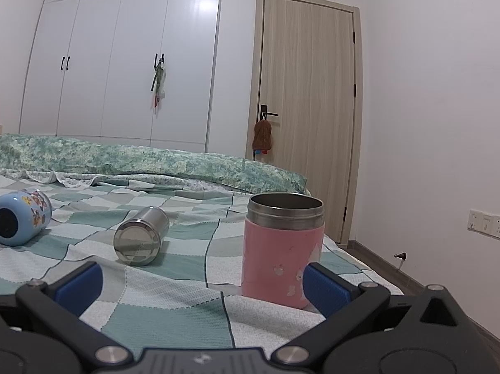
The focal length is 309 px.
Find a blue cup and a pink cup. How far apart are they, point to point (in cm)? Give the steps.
Blue cup: at (20, 218), depth ≈ 39.0 cm
Pink cup: at (282, 252), depth ≈ 27.2 cm
Offset in the image plane ≈ 33.9 cm
Depth offset = 39.0 − 27.2 = 11.8 cm
Distance = √(offset in the image plane² + depth offset²) = √(33.9² + 11.8²) = 35.9 cm
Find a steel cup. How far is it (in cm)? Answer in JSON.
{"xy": [141, 235], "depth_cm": 39.4}
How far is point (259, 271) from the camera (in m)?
0.284
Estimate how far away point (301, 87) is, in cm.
223.5
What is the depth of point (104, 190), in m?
0.994
